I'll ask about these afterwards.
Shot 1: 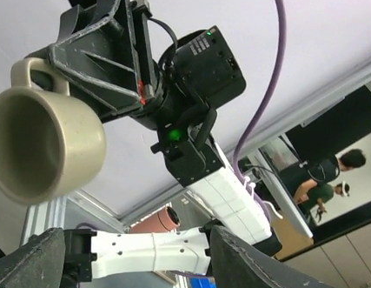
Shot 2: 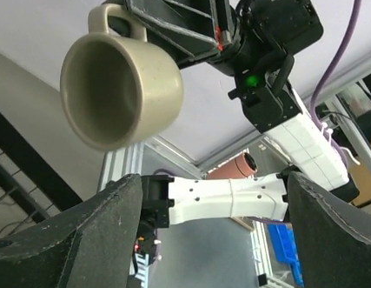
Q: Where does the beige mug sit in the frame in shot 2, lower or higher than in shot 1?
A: higher
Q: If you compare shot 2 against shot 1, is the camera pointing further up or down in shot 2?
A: down
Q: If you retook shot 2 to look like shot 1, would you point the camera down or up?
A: up
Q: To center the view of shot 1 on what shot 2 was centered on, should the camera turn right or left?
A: left
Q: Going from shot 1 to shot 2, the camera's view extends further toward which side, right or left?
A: left
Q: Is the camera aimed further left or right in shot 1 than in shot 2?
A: right
